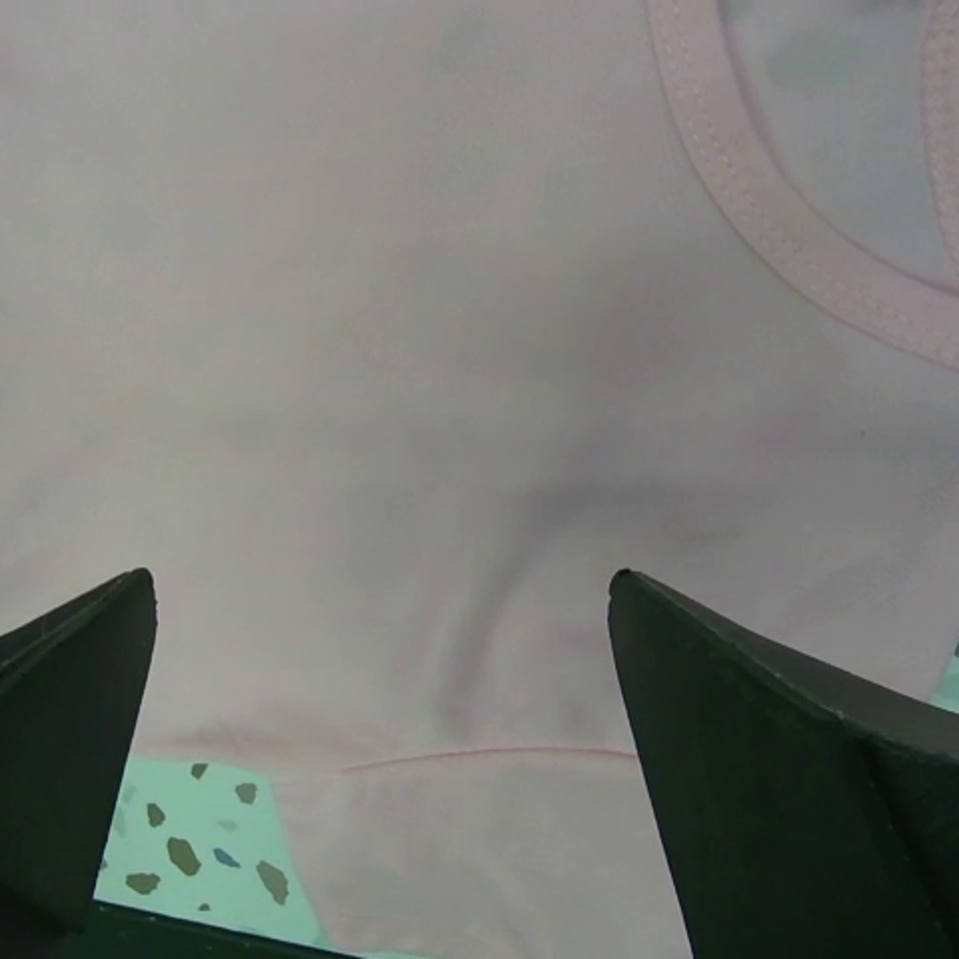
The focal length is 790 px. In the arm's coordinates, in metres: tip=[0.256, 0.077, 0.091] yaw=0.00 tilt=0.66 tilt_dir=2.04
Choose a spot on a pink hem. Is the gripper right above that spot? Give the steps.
Pink hem: pixel (924, 320)
Going straight down, the gripper lands at: (478, 473)
Gap right in the picture ≈ 0.102 m
Gap up in the picture ≈ 0.046 m
Picture right, in the arm's axes = (cos(yaw), sin(yaw)) = (cos(0.00), sin(0.00)) = (1.000, 0.000)
Picture up, in the arm's axes = (-sin(yaw), cos(yaw)) = (0.000, 1.000)
Move = gap right × picture right + gap up × picture up = 0.102 × (1.000, 0.000) + 0.046 × (0.000, 1.000) = (0.102, 0.046) m
Target = tip + move = (0.256, 0.077) + (0.102, 0.046) = (0.358, 0.123) m
Distance to move = √(0.102² + 0.046²) = 0.112 m
Lined up (within 0.02 m)? 0.112 ≥ 0.02, so no
